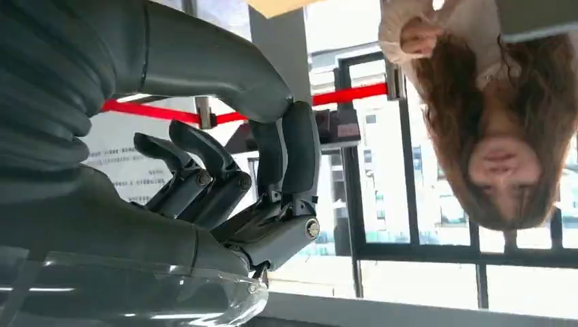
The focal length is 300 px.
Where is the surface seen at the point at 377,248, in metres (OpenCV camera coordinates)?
(0.972, 0.912, 3.241)

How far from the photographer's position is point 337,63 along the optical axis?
10.523 ft

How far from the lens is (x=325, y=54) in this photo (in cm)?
317.3

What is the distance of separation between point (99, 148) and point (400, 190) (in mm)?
3525

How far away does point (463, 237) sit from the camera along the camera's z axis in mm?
2916

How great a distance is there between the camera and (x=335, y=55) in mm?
3167

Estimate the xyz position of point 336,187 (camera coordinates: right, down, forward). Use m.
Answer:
(0.558, 0.264, 3.536)

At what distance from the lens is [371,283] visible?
3378 millimetres

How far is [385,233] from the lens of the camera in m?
3.250

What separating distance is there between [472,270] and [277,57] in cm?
309.4

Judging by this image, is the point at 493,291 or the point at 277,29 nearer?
the point at 277,29

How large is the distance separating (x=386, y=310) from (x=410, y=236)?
79.5cm

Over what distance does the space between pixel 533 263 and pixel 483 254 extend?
1.197ft

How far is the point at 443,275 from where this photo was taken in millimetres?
3111

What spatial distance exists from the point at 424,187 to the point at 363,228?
0.801 m

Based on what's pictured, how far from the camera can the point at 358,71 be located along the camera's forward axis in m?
3.293

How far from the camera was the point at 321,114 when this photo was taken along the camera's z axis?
1133 millimetres

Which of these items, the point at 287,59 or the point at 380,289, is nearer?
the point at 287,59

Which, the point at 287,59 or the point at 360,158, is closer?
the point at 287,59

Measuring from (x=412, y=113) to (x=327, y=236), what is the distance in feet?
5.638

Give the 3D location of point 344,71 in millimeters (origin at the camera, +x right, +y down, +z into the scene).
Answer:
(613, -1049, 3291)
